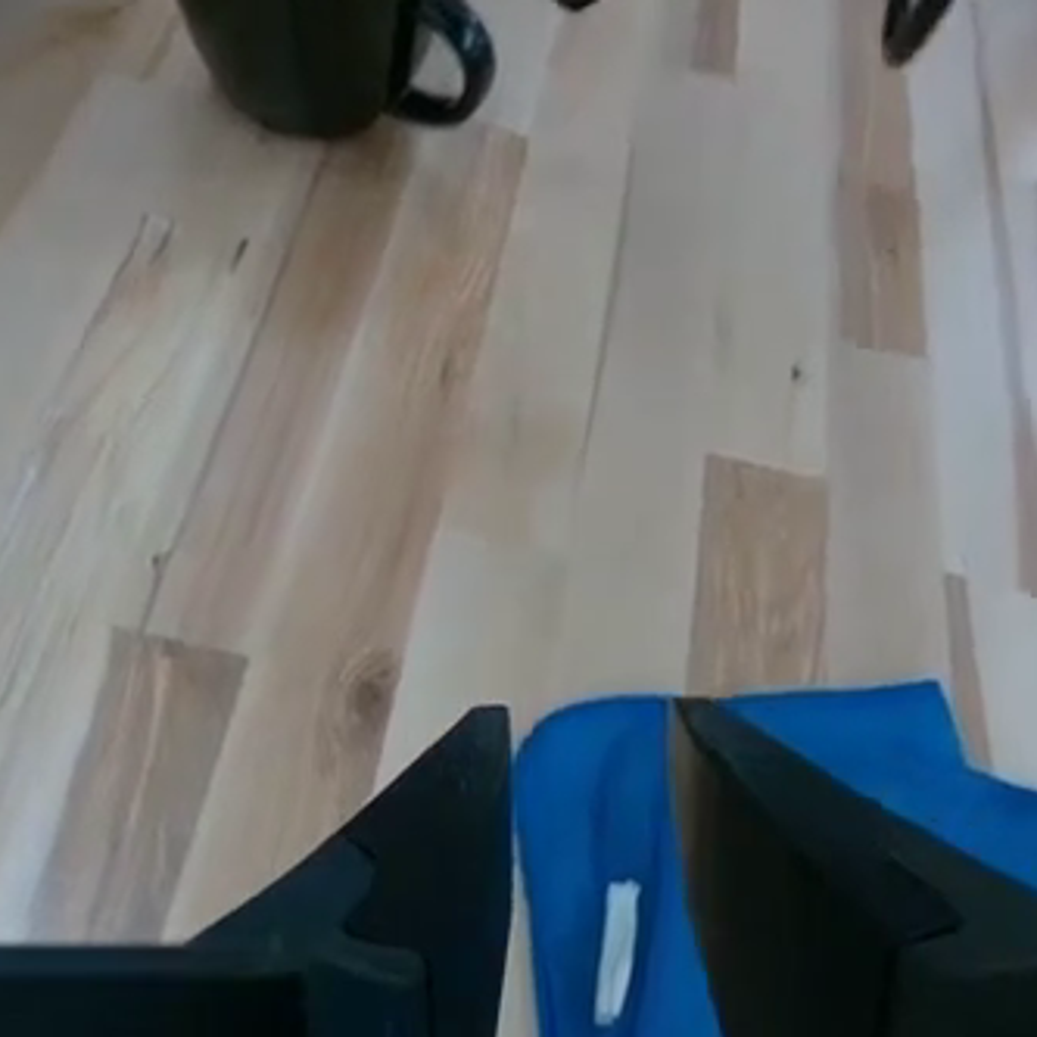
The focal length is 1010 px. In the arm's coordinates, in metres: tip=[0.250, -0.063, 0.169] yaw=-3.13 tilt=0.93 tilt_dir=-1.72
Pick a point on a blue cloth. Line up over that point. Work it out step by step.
Blue cloth: pixel (889, 742)
Spot straight below the gripper: (388, 1010)
Error right in the picture ≈ 0.150 m
Error up in the picture ≈ 0.079 m
Picture right, in the arm's axes = (cos(yaw), sin(yaw)) = (cos(-3.13), sin(-3.13)) = (-1.000, -0.012)
Picture up, in the arm's axes = (-sin(yaw), cos(yaw)) = (0.012, -1.000)
Move = error right * picture right + error up * picture up = 0.150 * (-1.000, -0.012) + 0.079 * (0.012, -1.000) = (-0.149, -0.081) m
Target = tip + move = (0.250, -0.063) + (-0.149, -0.081) = (0.101, -0.144) m
Length of the move = sqrt((-0.149)^2 + (-0.081)^2) = 0.170 m
Lined up before the move (within 0.02 m)? 0.170 >= 0.02, so no
